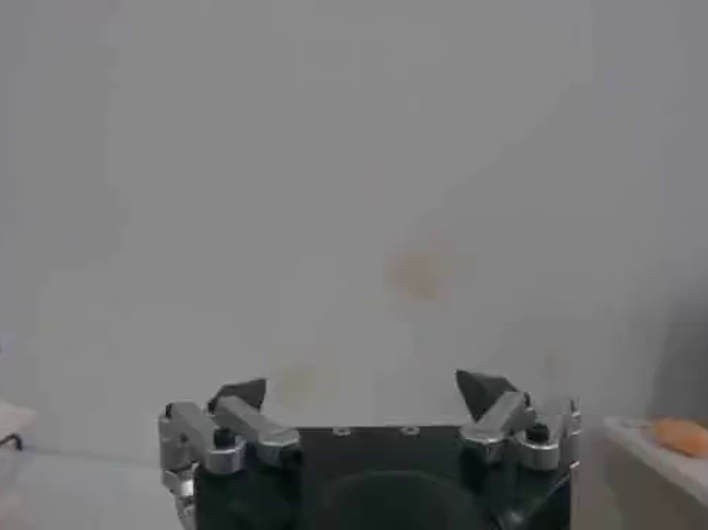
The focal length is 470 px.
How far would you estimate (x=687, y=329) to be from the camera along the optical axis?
67.2cm

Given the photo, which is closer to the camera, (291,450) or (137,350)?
(291,450)

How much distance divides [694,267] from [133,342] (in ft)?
2.599

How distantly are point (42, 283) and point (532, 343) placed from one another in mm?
686

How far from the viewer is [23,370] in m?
0.632

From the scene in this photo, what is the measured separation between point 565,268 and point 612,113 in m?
0.218

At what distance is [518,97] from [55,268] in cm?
67.0

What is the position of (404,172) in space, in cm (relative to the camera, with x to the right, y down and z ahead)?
(6.7, -12.5, 63.8)

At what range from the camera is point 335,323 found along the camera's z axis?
2.140 feet

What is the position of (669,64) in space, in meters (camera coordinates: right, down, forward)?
(0.425, -0.271, 0.640)

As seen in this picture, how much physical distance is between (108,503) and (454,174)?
1.956ft

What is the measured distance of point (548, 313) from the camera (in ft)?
2.172

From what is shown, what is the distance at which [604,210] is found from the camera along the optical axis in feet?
2.141

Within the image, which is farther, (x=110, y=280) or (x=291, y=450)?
(x=110, y=280)

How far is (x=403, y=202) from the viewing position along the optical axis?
641mm

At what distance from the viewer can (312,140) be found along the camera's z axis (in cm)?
62.8

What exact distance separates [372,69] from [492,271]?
0.315m

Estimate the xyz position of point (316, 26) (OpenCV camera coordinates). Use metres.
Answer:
(-0.049, -0.310, 0.613)

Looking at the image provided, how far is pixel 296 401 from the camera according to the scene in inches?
26.03

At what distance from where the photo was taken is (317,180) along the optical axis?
63.4cm
